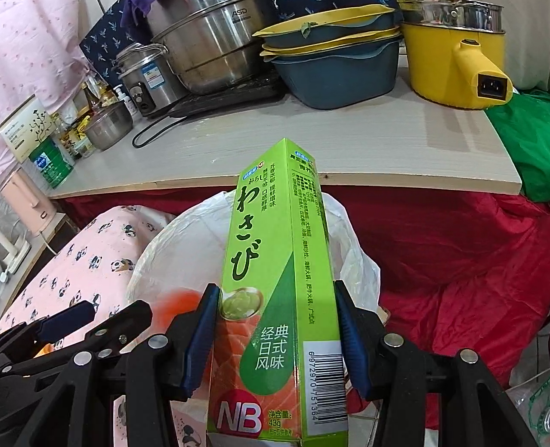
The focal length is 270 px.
1. The surface at (x=208, y=92) closer than 20 cm to the lens? Yes or no?
No.
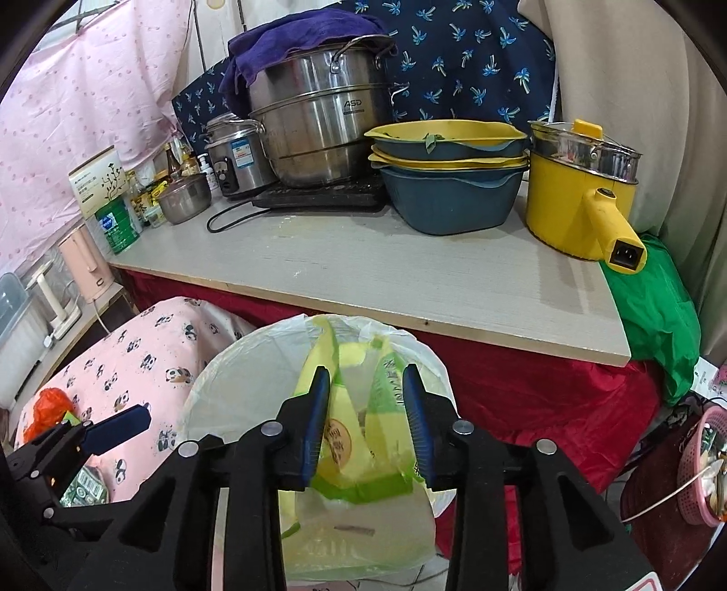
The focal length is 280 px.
2. The surface at (x=215, y=114) closer than 40 cm to the lens? Yes or no?
No.
